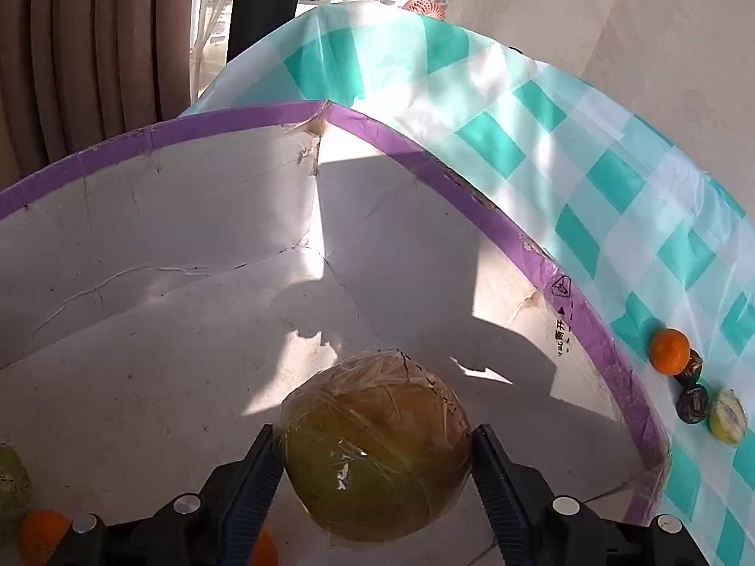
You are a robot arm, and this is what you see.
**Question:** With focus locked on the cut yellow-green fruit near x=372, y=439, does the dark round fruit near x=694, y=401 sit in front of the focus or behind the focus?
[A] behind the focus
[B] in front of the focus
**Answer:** [A] behind the focus

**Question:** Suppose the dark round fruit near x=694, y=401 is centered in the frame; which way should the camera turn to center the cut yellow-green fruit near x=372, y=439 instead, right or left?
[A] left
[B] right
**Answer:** [A] left

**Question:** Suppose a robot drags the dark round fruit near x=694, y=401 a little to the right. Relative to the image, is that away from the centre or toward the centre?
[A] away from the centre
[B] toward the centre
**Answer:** [A] away from the centre

